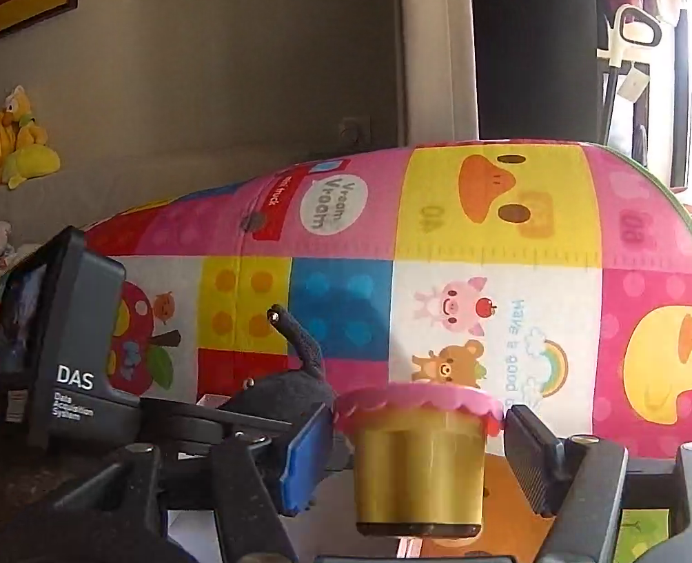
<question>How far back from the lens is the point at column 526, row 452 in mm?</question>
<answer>104</answer>
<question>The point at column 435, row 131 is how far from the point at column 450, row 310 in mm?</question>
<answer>322</answer>
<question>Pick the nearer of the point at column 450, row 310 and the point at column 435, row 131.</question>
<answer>point at column 450, row 310</answer>
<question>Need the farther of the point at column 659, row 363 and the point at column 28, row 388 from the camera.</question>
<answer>point at column 659, row 363</answer>
